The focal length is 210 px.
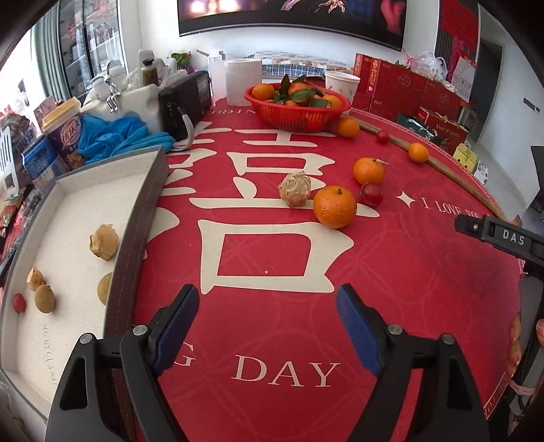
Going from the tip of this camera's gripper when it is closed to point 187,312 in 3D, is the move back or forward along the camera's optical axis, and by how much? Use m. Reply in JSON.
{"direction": "back", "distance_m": 0.040}

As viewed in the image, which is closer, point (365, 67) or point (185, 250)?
point (185, 250)

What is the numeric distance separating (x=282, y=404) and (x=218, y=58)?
1840 mm

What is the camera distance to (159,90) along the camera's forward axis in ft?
0.715

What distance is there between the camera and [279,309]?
0.434 feet

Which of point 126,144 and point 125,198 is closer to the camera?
point 125,198

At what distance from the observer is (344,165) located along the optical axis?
0.233 m

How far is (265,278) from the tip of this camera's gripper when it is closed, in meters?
0.016

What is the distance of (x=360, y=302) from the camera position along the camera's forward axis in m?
0.088

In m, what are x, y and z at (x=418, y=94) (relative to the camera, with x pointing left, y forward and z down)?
(-1.017, 0.892, -0.927)

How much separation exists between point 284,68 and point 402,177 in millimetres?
1381

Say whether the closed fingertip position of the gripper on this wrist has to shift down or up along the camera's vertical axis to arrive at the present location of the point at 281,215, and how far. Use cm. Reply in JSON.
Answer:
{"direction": "up", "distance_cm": 4.9}

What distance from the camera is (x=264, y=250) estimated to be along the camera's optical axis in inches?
6.31

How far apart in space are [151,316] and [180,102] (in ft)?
0.867

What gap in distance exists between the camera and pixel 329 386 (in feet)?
0.326

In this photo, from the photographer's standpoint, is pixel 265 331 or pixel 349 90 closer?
pixel 265 331

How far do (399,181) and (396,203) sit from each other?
0.163ft

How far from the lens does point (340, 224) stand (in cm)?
16.1

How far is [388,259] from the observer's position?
0.504ft

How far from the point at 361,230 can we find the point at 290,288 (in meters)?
0.085

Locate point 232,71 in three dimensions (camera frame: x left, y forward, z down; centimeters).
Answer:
(6.6, 30.7, -30.7)

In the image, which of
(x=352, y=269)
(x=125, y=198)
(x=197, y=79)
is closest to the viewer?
(x=352, y=269)

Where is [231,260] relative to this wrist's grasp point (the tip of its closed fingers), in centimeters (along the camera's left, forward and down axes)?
(2.6, 2.4, -1.3)

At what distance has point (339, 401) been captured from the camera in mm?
92

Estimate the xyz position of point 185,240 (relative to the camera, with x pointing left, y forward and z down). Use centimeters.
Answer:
(6.8, 16.6, 0.7)

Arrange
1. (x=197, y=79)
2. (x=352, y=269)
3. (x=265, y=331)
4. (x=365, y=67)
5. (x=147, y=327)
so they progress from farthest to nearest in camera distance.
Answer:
(x=365, y=67) > (x=197, y=79) > (x=352, y=269) > (x=265, y=331) > (x=147, y=327)

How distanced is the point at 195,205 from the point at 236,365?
144 millimetres
